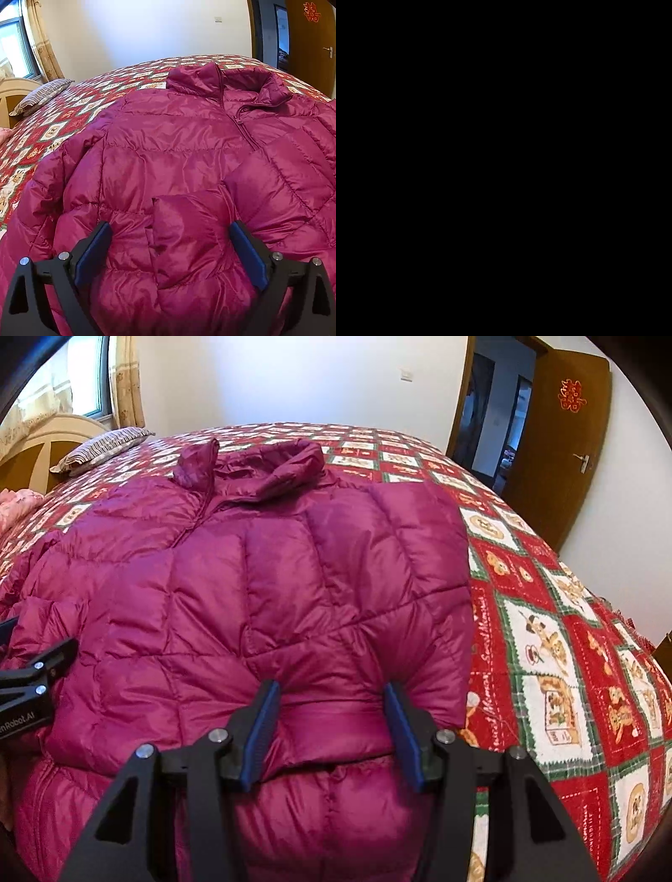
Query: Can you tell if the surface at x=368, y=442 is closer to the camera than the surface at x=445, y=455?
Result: Yes
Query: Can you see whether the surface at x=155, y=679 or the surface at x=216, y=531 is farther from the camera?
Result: The surface at x=216, y=531.
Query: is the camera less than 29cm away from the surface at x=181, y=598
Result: Yes
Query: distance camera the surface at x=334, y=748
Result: That's 9.0cm.
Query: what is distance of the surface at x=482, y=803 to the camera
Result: It's 8.0cm away.
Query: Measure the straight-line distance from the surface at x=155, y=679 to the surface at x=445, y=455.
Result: roughly 239.6cm
